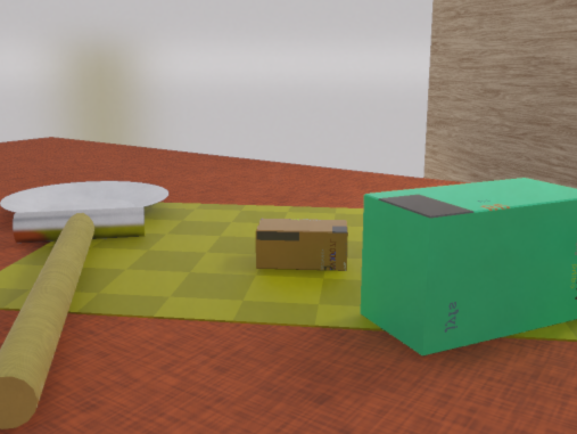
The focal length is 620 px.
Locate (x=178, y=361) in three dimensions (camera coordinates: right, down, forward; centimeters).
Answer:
(-5.9, 7.8, 33.2)

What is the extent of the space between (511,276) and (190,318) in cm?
19.3

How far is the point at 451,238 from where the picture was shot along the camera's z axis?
32.7 cm

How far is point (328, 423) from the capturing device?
0.910 ft

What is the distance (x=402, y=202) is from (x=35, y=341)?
0.675ft

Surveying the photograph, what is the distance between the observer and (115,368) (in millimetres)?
325

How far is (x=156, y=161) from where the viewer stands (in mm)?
1001

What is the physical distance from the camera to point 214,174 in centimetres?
88.1

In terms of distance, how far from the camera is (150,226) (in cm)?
59.9

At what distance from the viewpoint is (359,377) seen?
1.040ft

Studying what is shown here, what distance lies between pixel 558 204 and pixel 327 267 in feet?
0.581

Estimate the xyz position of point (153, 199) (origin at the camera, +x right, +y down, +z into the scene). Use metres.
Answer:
(-0.144, -0.018, 0.654)

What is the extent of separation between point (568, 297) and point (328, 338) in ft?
0.490

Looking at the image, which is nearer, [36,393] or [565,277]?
[36,393]

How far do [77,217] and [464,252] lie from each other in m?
0.340

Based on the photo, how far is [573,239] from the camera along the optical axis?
368 millimetres

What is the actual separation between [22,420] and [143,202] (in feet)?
1.340

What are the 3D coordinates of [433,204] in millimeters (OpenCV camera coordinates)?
(81, -7, 345)

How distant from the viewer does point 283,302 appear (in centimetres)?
41.1
